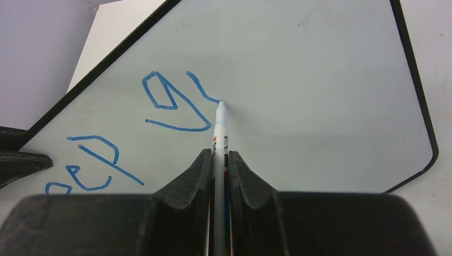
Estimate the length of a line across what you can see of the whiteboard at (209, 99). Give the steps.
True size ~ 31.2 cm
Endpoints: (51, 109), (421, 87)
Size in the image = sqrt((421 - 51)**2 + (109 - 87)**2) = 371 px
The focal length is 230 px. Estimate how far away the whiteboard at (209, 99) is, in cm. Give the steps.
Depth = focal length * true size / size in the image = 230 * 31.2 / 371 = 19.3 cm
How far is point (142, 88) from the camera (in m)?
0.171
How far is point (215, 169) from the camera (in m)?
0.122
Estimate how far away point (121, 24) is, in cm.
63.2
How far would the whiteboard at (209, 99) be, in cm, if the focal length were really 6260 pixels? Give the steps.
Depth = focal length * true size / size in the image = 6260 * 31.2 / 371 = 526.4 cm
